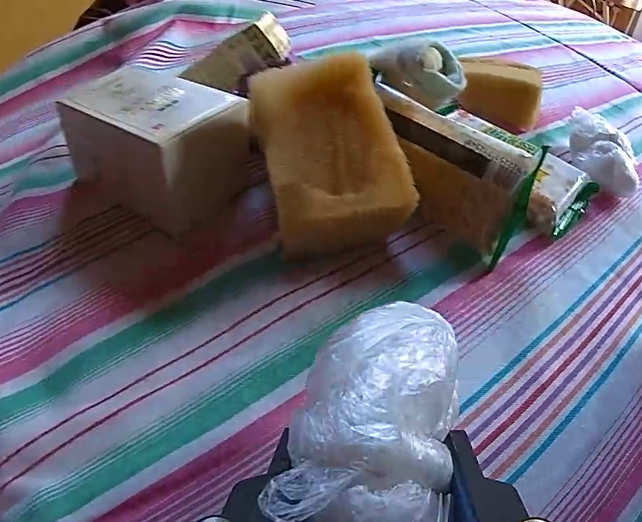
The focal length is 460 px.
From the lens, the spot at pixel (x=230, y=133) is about 0.198m away.
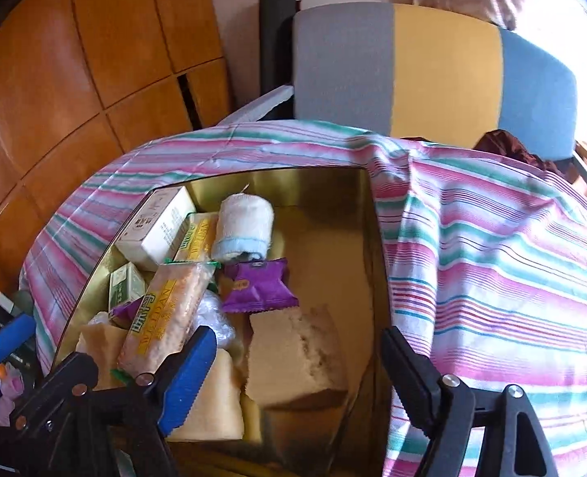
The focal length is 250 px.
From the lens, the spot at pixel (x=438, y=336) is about 0.167m away.
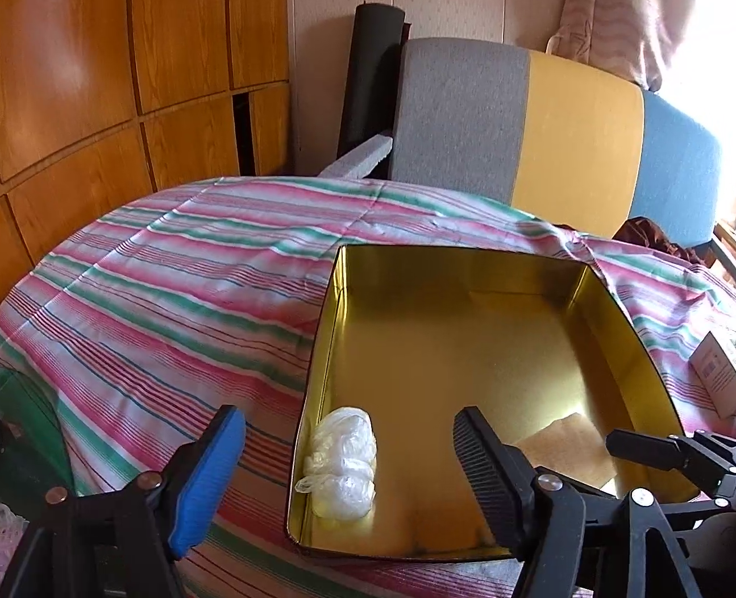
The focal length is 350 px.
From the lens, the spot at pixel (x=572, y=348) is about 0.305m away.
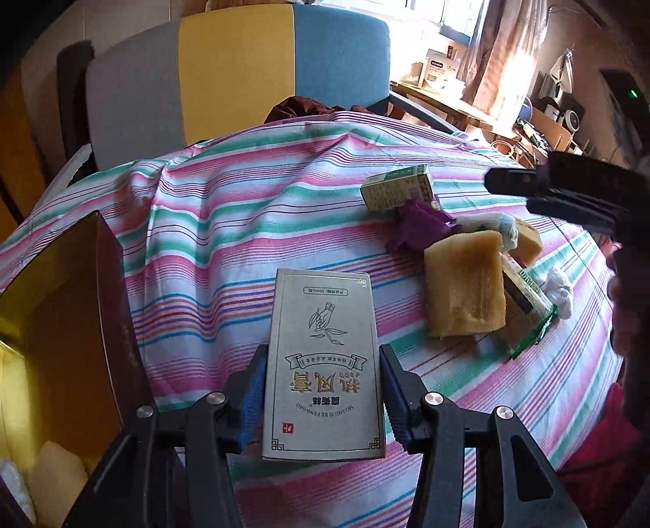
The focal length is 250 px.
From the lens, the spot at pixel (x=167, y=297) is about 0.160m away.
